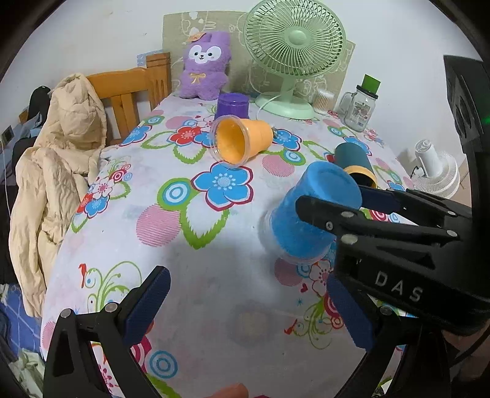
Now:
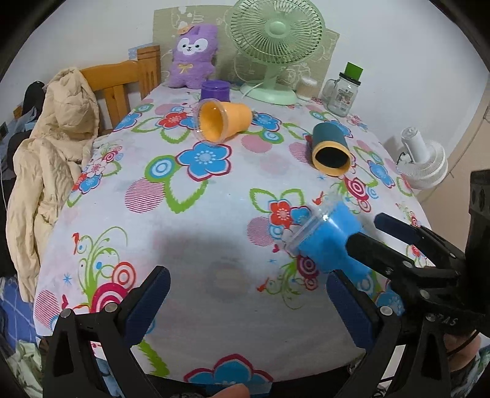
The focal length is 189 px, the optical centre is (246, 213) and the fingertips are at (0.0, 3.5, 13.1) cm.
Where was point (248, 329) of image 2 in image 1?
[275, 372]
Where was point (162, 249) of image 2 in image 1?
[180, 289]
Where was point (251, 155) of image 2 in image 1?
[274, 179]
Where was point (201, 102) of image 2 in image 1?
[219, 118]
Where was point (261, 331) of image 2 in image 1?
[288, 372]
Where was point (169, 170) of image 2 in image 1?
[184, 197]
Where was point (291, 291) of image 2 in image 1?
[318, 331]
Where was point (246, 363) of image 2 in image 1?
out of view
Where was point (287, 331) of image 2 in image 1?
[313, 371]
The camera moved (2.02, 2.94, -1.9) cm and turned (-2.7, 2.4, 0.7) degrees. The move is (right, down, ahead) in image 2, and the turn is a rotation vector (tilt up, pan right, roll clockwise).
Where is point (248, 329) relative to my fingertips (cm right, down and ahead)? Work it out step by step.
Same point in image 1: (275, 372)
Lens distortion: too large to triangulate
Depth ≈ 15.0 cm
Right of the camera ≈ 0.2 cm
Down from the camera ≈ 10.7 cm
From the fingertips = (right, down, depth) - fingertips = (0.2, 10.7, 15.0) - (0.0, 3.5, 13.1) = (0.2, 7.2, 1.9) cm
Between the fingers? no
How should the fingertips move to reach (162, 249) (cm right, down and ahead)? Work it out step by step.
Same point in image 1: (180, 289)
Lens distortion: too large to triangulate
Depth ≈ 18.3 cm
Right of the camera ≈ -9.0 cm
Down from the camera ≈ 3.8 cm
From the fingertips = (right, down, depth) - fingertips = (-9.0, 3.8, 18.3) - (0.0, 3.5, 13.1) = (-9.0, 0.3, 5.2) cm
Between the fingers? no
